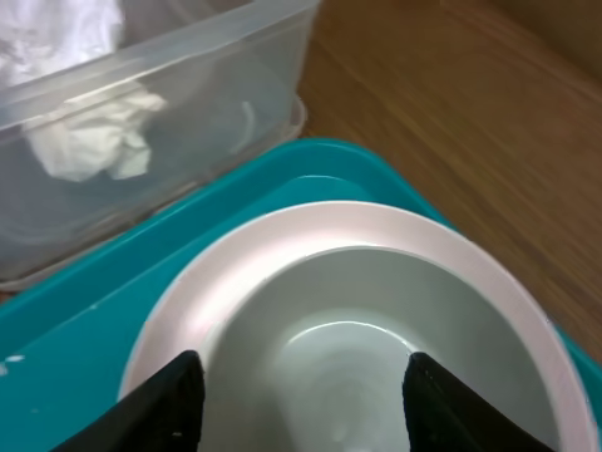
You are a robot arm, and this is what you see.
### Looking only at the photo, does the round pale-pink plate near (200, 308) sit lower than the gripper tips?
No

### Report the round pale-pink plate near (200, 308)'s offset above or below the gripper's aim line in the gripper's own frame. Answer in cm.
Down by 4 centimetres

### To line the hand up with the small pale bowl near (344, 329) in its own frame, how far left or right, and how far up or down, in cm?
Right by 2 centimetres and down by 5 centimetres

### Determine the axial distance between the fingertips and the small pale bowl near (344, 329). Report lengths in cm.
8 centimetres

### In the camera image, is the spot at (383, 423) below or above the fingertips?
Below

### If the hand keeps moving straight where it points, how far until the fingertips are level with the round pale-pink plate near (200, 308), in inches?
3 inches

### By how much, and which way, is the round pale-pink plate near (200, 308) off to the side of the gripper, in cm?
Left by 5 centimetres

